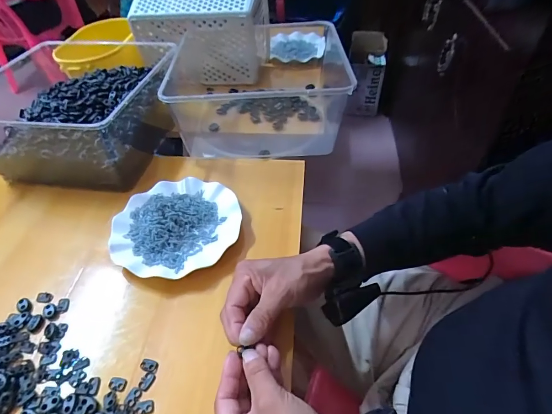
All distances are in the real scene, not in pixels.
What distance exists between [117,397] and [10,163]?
16.78 inches

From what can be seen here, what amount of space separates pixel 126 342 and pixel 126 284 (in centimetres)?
7.8

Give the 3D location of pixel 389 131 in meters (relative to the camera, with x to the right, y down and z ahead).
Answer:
(0.520, -0.346, 1.622)

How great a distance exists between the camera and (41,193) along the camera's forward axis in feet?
1.97

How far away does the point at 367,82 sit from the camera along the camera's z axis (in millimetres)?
1580

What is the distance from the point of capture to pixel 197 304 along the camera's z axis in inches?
17.04

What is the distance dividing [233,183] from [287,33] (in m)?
0.66

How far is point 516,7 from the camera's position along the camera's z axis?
1.542 ft

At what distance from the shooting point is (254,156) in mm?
626

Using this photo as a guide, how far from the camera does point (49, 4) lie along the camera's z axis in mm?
1619

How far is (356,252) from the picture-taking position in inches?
15.61

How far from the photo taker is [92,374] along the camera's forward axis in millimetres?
373

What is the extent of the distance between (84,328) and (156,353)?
0.339ft

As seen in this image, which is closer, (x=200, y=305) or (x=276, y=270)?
(x=276, y=270)

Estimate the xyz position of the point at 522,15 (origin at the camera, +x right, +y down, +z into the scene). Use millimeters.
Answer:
(331, -258, 482)

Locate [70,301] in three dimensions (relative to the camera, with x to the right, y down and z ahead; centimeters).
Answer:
(-26.5, 12.2, 43.7)

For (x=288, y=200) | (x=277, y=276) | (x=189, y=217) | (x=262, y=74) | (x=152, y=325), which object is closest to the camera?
(x=277, y=276)

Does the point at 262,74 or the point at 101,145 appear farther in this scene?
the point at 262,74

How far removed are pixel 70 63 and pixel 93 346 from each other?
625 millimetres

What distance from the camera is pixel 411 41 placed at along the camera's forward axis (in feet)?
4.85

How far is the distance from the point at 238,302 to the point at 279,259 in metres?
0.06

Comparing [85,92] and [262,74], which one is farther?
[262,74]

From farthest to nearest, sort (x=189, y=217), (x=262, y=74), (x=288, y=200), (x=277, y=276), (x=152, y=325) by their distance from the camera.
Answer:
1. (x=262, y=74)
2. (x=288, y=200)
3. (x=189, y=217)
4. (x=152, y=325)
5. (x=277, y=276)
